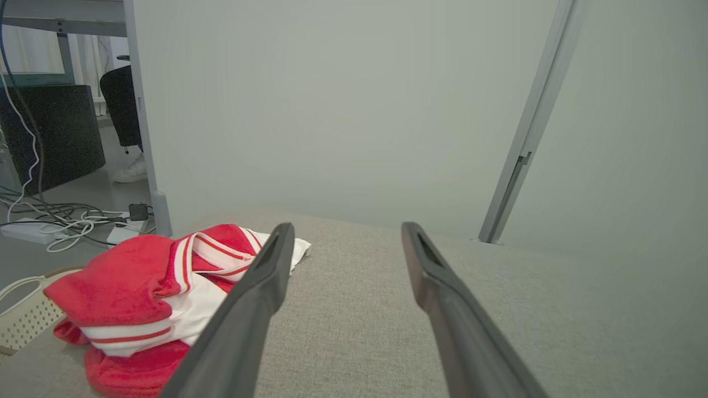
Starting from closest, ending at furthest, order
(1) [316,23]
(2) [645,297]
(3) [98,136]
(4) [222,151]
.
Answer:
(2) [645,297] < (1) [316,23] < (4) [222,151] < (3) [98,136]

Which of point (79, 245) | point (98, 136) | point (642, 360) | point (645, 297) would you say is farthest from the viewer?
point (98, 136)

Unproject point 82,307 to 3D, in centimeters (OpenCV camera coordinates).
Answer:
(-18.5, 7.6, 17.6)

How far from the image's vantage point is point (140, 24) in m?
0.609

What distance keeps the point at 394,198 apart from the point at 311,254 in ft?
1.353

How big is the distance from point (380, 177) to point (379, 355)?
52.3 cm

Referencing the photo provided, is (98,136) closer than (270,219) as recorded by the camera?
No

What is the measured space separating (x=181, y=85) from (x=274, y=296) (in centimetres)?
77.0

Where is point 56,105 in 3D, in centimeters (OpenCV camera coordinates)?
(-142.9, -43.7, 121.8)

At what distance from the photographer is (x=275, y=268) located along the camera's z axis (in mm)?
78

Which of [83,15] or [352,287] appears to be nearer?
[352,287]

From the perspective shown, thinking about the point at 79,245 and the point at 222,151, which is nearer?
the point at 222,151

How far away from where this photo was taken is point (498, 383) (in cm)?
5.0

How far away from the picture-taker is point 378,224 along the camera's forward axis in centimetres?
76.2

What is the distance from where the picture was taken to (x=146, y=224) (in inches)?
41.20

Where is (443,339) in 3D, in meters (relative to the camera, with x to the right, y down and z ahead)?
(0.022, 0.035, 0.066)

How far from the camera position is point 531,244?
2.507 ft

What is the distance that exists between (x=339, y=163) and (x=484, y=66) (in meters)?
0.409

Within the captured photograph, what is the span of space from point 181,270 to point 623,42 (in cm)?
92.1

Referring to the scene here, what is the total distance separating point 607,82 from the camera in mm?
602

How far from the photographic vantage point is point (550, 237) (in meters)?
0.755

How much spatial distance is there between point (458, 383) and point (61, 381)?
283mm

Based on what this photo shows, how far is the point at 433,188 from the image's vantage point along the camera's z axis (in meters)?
0.719
